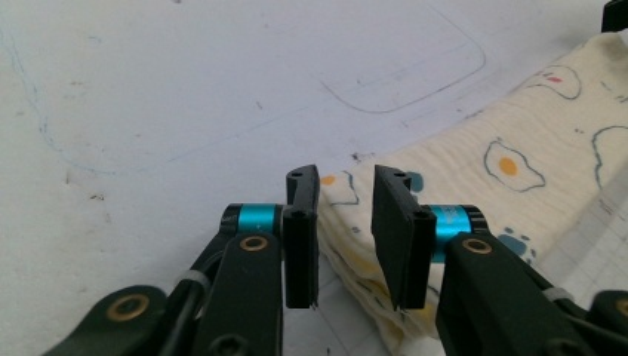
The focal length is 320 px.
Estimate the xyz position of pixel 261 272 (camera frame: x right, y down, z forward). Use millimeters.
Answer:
(-10, 18, 61)

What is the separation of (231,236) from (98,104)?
0.116 m

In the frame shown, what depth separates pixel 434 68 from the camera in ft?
0.723

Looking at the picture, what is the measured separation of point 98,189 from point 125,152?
20 millimetres

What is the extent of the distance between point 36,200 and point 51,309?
43mm

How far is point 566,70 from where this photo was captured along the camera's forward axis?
21.3 cm

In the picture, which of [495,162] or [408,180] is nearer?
[408,180]

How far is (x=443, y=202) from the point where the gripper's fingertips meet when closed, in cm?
4.8

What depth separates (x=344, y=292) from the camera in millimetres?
125

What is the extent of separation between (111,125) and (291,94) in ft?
0.291

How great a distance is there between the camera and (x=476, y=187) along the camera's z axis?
5.52 inches

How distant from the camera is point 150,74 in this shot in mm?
166

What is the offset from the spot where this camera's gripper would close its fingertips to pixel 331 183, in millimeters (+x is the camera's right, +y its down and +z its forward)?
(-3, -5, 12)

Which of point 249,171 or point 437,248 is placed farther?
point 249,171

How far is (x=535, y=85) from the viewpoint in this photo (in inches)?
7.72

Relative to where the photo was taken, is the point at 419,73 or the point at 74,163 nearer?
the point at 74,163

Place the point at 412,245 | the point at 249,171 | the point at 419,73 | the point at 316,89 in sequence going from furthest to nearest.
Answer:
the point at 419,73 > the point at 316,89 > the point at 249,171 > the point at 412,245

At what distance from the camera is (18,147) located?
13.1cm

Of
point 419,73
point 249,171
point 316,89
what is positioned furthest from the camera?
point 419,73

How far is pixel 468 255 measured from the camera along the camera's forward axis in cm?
6.7

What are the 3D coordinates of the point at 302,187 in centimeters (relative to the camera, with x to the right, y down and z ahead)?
(-0.3, 0.3, 8.6)

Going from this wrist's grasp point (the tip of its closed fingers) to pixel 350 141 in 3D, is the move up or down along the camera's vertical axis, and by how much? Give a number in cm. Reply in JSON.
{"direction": "up", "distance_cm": 2.6}

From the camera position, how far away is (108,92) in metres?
0.154

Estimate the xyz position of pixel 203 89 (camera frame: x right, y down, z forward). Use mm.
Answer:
(-58, -46, 167)

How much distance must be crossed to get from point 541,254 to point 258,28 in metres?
0.193

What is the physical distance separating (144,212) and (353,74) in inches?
5.50

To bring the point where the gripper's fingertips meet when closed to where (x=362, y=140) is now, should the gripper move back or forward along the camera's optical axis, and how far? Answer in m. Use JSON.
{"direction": "forward", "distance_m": 0.057}
